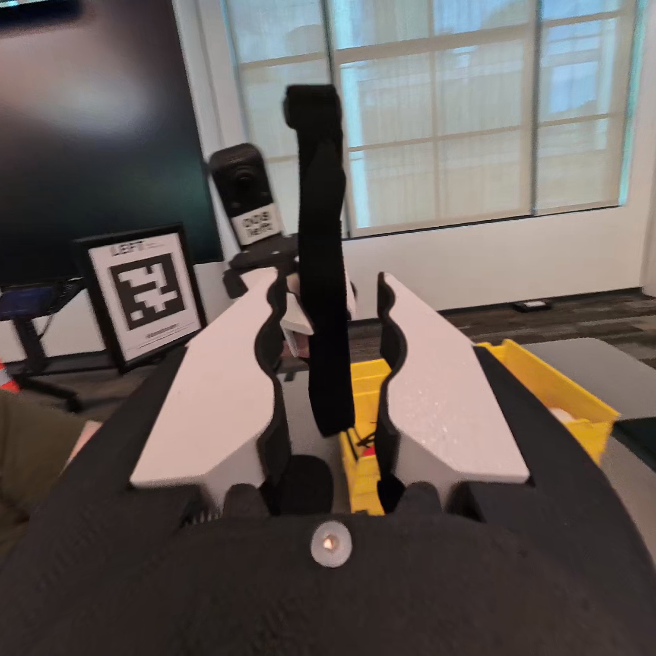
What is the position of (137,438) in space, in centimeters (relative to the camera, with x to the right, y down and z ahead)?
(-3.8, 2.1, 7.2)

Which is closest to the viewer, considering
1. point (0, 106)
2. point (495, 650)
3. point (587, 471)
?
point (495, 650)

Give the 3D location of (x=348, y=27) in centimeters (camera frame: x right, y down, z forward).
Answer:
(15.7, -221.0, 236.6)

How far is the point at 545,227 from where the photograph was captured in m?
2.760

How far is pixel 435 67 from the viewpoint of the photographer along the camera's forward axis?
96.17 inches

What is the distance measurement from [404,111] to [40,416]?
2.936 metres

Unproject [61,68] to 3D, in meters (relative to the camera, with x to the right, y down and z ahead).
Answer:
(-0.957, -0.941, 1.207)

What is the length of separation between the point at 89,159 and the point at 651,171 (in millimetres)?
3745

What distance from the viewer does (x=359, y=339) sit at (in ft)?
9.124

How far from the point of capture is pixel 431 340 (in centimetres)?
9.5

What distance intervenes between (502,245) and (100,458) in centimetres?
322.3

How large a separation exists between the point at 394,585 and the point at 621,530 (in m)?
0.038

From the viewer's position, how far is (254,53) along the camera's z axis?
2.448 metres

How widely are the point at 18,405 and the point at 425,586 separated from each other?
507 millimetres

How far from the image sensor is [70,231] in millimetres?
1417

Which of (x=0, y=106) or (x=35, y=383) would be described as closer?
(x=0, y=106)

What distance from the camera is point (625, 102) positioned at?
2480mm

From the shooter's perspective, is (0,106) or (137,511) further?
(0,106)

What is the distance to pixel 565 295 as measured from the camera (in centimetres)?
295.2

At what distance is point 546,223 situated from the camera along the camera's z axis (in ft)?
9.015

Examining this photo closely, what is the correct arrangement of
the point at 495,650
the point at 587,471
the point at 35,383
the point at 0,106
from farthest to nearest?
the point at 35,383, the point at 0,106, the point at 587,471, the point at 495,650

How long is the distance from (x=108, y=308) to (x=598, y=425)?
87.7 cm
